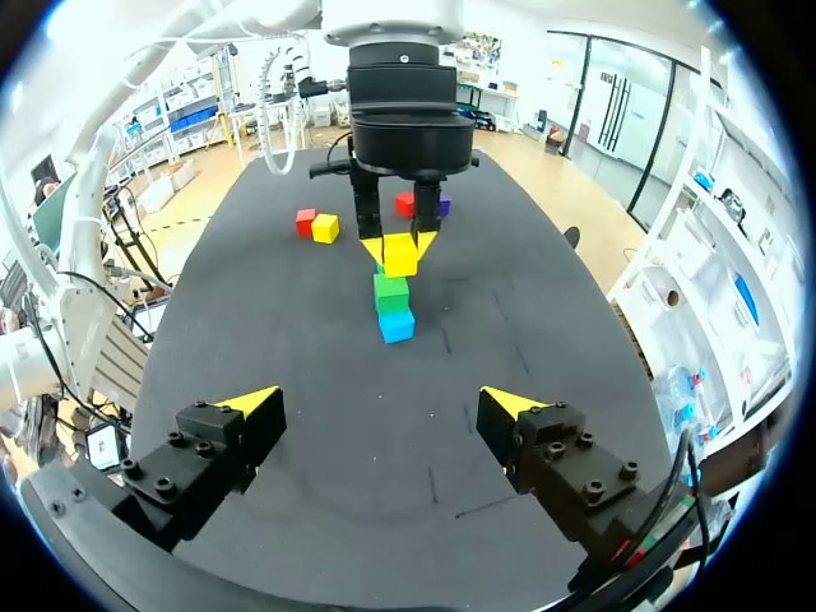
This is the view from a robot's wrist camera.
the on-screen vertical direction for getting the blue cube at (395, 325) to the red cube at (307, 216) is up
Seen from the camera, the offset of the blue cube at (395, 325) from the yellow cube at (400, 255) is 0 in left, 3 in down and 1 in forward.
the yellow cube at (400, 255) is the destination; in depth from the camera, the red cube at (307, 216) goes closer
